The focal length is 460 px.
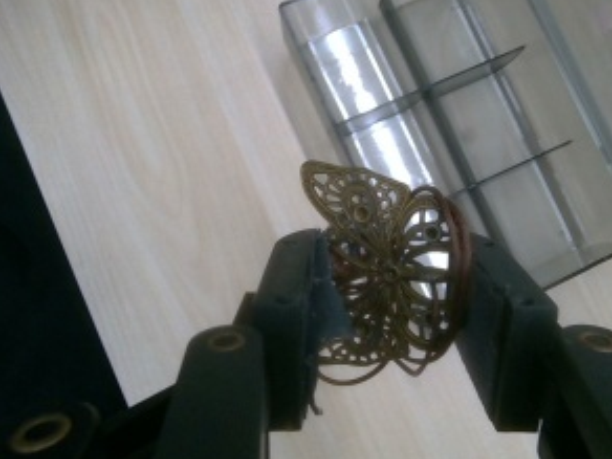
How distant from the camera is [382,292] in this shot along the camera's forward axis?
104mm

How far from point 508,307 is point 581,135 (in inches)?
9.74

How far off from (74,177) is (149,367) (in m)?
0.11

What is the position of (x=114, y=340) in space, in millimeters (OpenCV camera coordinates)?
(-104, 61, 256)

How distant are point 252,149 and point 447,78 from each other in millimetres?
124

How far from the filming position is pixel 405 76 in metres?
0.27

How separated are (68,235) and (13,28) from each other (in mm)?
124

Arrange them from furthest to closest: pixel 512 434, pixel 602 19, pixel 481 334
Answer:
pixel 602 19
pixel 512 434
pixel 481 334

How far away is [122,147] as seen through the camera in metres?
0.27

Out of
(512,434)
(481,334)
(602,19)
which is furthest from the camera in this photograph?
(602,19)

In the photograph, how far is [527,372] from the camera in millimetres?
71

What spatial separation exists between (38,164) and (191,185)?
8.5 centimetres

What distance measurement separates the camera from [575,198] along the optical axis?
0.26 meters

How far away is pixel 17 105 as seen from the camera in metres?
0.27

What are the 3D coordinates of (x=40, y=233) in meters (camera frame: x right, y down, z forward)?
(-0.169, 0.003, 0.304)

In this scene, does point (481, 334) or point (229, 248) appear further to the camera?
point (229, 248)

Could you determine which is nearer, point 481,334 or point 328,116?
point 481,334

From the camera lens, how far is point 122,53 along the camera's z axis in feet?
0.89

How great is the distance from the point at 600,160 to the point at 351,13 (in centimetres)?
17.6

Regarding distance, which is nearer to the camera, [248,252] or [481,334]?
[481,334]

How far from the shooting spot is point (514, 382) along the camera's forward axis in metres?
0.07

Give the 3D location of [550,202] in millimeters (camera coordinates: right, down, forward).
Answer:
(147, -16, 263)

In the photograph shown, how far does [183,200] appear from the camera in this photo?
26.3 centimetres
